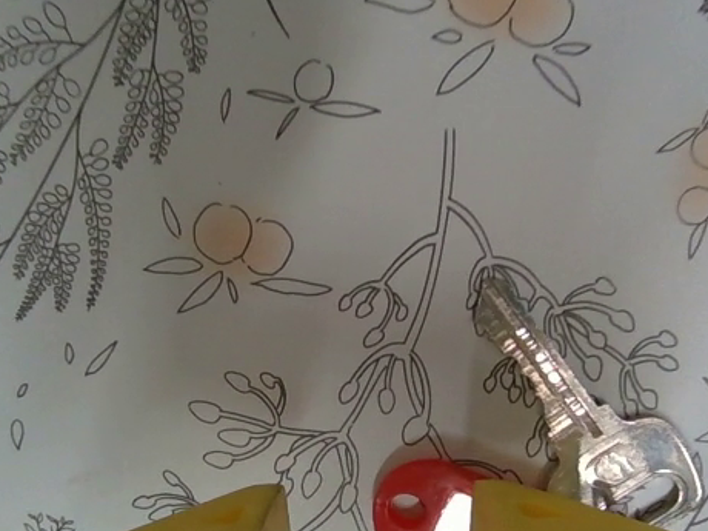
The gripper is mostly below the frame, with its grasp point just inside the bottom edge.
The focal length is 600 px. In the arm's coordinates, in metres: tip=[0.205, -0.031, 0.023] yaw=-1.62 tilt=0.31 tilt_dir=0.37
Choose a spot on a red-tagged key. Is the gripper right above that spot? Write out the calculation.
Red-tagged key: pixel (424, 499)
Going straight down, the gripper lands at: (389, 467)
Gap right in the picture ≈ 0.006 m
Gap up in the picture ≈ -0.006 m
Picture right, in the arm's axes = (cos(yaw), sin(yaw)) = (cos(-1.62), sin(-1.62)) = (-0.049, -0.999)
Picture up, in the arm's axes = (-sin(yaw), cos(yaw)) = (0.999, -0.049)
Move = gap right × picture right + gap up × picture up = 0.006 × (-0.049, -0.999) + (-0.006) × (0.999, -0.049) = (-0.006, -0.006) m
Target = tip + move = (0.205, -0.031) + (-0.006, -0.006) = (0.199, -0.037) m
Length of the move = √((-0.006)² + (-0.006)²) = 0.008 m
Lined up (within 0.02 m)? 0.008 < 0.02, so yes
